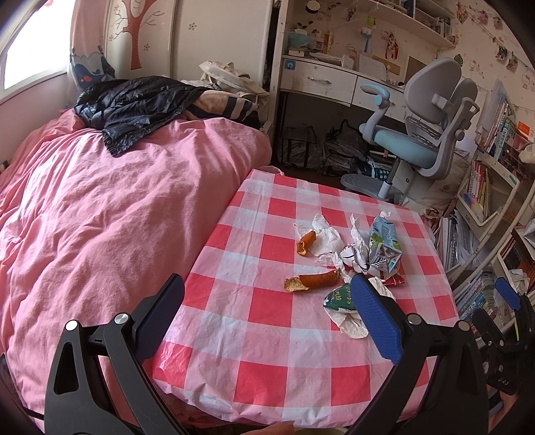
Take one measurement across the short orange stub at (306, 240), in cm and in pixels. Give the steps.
Physical span ≈ 4.9 cm
Opposite edges: (298, 254), (312, 230)
Span in the image = √((312 - 298)² + (254 - 230)²) = 28 px
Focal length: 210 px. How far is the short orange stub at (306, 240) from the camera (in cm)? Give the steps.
Depth = focal length × physical span / span in the image = 210 × 4.9 / 28 = 36.8 cm
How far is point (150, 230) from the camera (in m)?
0.273
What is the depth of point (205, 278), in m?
0.275
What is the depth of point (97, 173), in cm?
33.0
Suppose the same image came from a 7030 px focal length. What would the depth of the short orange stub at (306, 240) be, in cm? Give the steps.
Depth = focal length × physical span / span in the image = 7030 × 4.9 / 28 = 1230.2 cm
